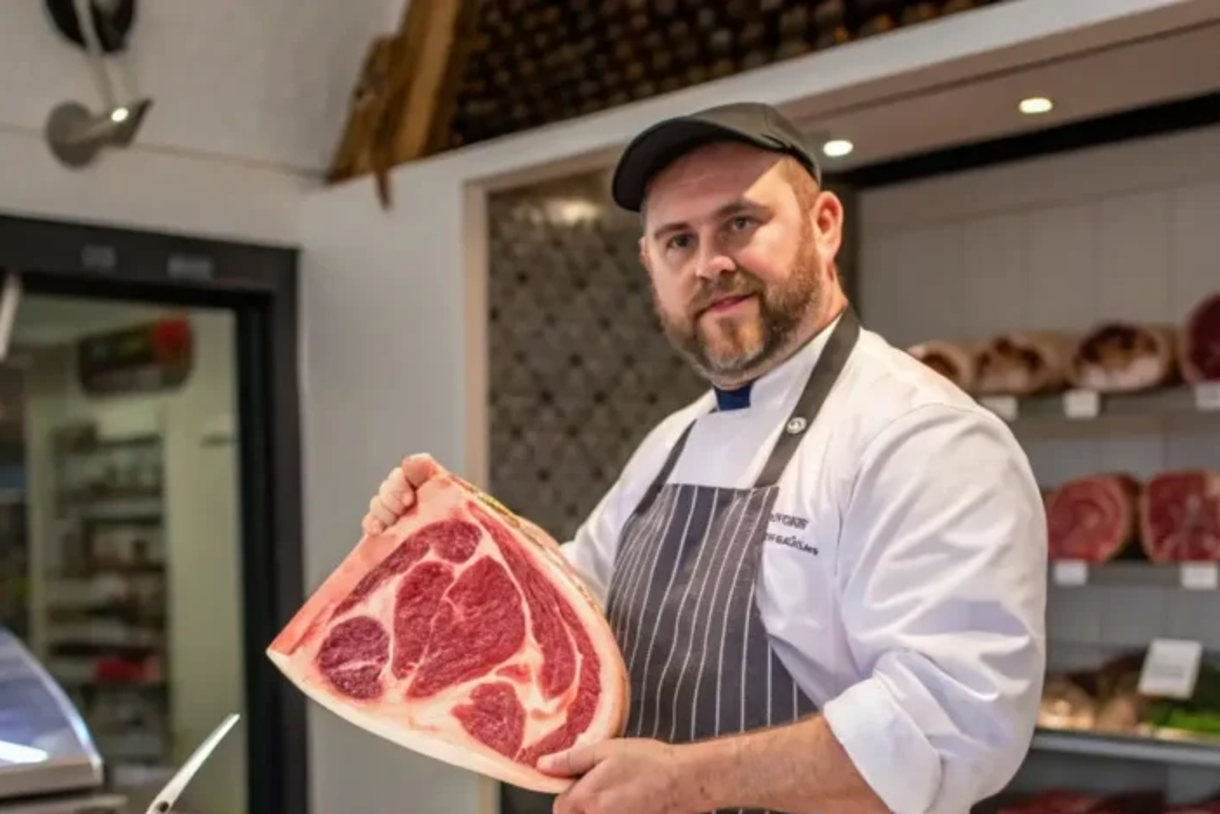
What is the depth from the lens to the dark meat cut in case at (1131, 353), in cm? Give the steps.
Opposite edges: (1072, 360), (1177, 360)
Actual size parallel to the image plane ≈ 22.7 cm
Apparent size = 1177 − 1072 = 105 px
Focal length ≈ 1600 px
Distance = focal length × actual size ÷ apparent size = 1600 × 22.7 ÷ 105 = 345.9 cm
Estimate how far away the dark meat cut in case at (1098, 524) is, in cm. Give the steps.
Opposite edges: (1046, 519), (1137, 519)
Actual size parallel to the image plane ≈ 20.2 cm
Apparent size = 1137 − 1046 = 91 px
Distance = focal length × actual size ÷ apparent size = 1600 × 20.2 ÷ 91 = 355.2 cm
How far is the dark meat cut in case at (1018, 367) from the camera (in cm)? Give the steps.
Opposite edges: (973, 363), (1072, 363)
Actual size parallel to the image plane ≈ 22.6 cm
Apparent size = 1072 − 973 = 99 px
Distance = focal length × actual size ÷ apparent size = 1600 × 22.6 ÷ 99 = 365.3 cm
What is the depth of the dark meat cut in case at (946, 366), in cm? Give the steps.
Opposite edges: (909, 347), (972, 388)
Actual size parallel to the image plane ≈ 17.4 cm
Apparent size = √((972 − 909)² + (388 − 347)²) = 75 px
Distance = focal length × actual size ÷ apparent size = 1600 × 17.4 ÷ 75 = 371.2 cm
